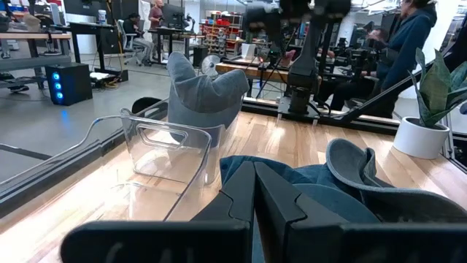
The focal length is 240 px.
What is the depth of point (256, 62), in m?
2.053
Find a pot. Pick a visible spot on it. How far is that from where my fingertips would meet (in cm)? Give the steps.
Where the fingertips would meet: pixel (257, 174), depth ≈ 11.0 cm
Pot: pixel (419, 141), depth ≈ 56.4 cm
Forward = object depth - fingertip depth = 56.4 - 11.0 = 45.4 cm
Right of the fingertips ≈ 43.5 cm
Down from the fingertips ≈ 0.0 cm
Distance = √(forward² + right² + down²) = √(45.4² + 43.5² + 0.0²) = 62.9 cm
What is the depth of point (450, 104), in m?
0.522
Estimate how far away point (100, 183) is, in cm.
36.1
